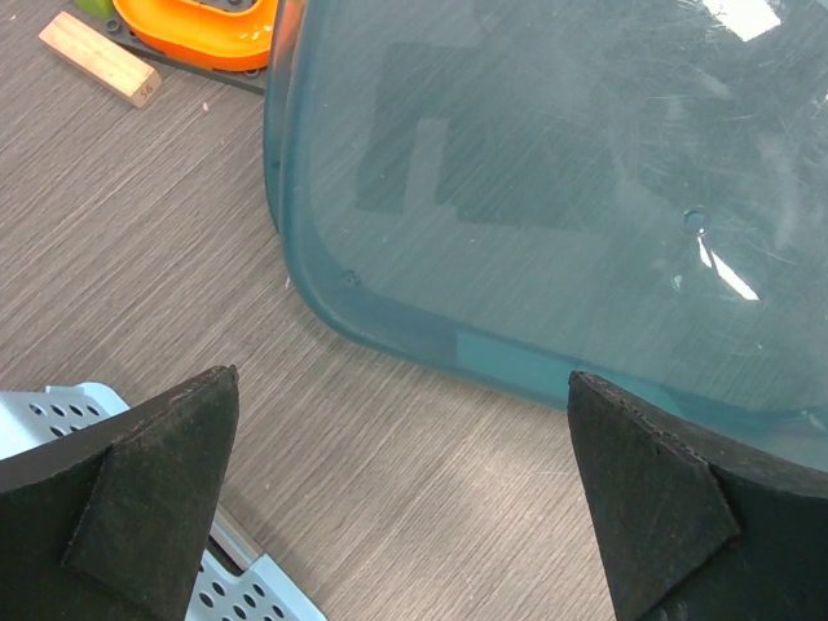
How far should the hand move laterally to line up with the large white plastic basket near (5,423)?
Around 170 mm to the left.
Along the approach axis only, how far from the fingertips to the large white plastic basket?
Approx. 33 mm.
